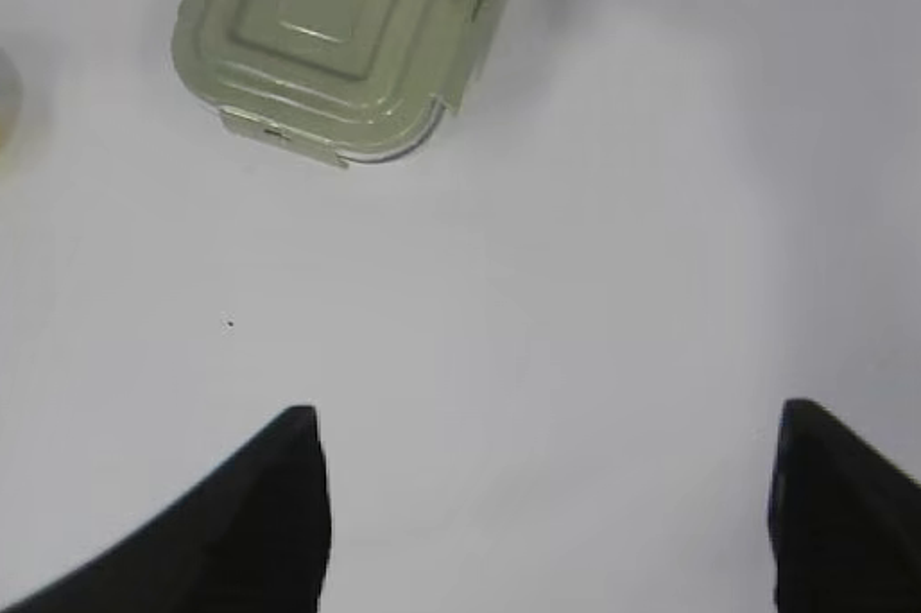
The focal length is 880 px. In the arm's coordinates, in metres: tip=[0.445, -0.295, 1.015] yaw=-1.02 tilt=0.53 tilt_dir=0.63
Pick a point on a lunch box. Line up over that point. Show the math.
Lunch box: at (344, 8)
Where the gripper would land: (563, 402)
Gap right in the image ≈ -0.076 m
Gap up in the image ≈ 0.143 m
Image right, in the arm's axes = (cos(yaw), sin(yaw)) = (cos(-1.02), sin(-1.02)) = (0.523, -0.852)
Image up, in the arm's axes = (-sin(yaw), cos(yaw)) = (0.852, 0.523)
Move = gap right * image right + gap up * image up = -0.076 * (0.523, -0.852) + 0.143 * (0.852, 0.523) = (0.082, 0.140) m
New position = tip + move = (0.445, -0.295) + (0.082, 0.140) = (0.527, -0.155) m
Distance to move = sqrt(0.082^2 + 0.140^2) = 0.162 m
Lined up before the move (within 0.02 m)? 0.162 >= 0.02, so no
